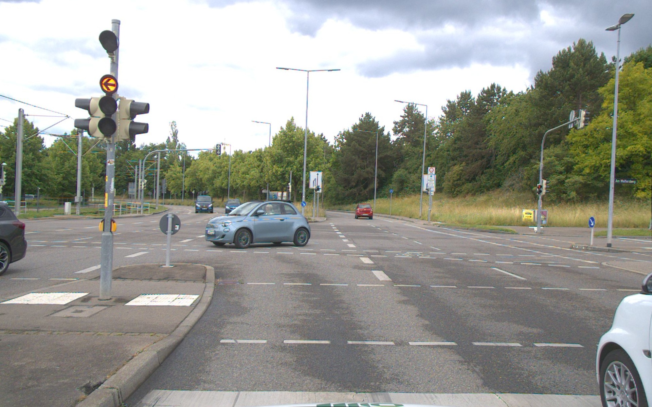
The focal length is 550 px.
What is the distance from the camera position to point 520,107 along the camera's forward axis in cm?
5886

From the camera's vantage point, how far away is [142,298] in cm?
816

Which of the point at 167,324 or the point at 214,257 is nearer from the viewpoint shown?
the point at 167,324

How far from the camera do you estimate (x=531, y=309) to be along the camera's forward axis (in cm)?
808

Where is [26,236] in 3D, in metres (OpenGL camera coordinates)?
(-6.02, -0.70, -10.85)

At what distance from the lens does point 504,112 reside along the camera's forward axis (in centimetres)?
5908

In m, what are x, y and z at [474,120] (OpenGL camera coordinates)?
(18.23, 9.65, -70.05)

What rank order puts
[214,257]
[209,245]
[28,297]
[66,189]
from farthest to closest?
[66,189] → [209,245] → [214,257] → [28,297]

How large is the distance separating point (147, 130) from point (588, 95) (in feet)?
171

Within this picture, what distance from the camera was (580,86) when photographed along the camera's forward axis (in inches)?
2039

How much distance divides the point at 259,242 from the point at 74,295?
32.0 feet

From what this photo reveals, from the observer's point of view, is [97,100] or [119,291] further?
[119,291]

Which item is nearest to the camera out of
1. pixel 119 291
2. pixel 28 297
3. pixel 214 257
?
pixel 28 297

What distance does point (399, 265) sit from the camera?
13370mm

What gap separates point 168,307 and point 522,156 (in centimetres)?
6481

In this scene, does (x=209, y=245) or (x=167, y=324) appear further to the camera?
(x=209, y=245)

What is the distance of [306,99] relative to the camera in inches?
1686

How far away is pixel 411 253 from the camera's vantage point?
55.0 feet

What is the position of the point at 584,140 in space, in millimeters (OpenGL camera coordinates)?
(22827, 5097, -49347)

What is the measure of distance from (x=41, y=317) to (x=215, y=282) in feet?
12.0

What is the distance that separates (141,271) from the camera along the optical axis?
34.8 feet

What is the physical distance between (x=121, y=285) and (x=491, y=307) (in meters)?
6.00

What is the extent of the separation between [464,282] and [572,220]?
101 ft
